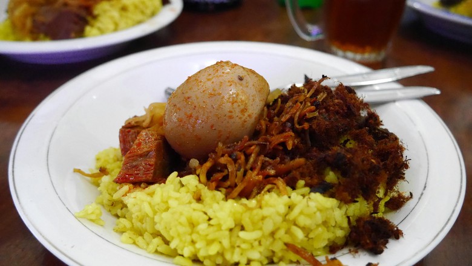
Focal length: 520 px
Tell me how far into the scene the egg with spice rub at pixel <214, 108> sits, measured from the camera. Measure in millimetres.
around 243 millimetres

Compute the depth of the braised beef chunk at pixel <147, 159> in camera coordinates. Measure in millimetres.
around 256 millimetres

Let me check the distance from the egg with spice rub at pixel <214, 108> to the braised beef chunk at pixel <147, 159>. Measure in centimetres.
around 4.4 centimetres

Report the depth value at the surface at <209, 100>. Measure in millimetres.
around 244 millimetres

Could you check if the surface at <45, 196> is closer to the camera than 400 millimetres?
yes

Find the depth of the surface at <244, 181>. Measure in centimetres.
around 23.5 centimetres

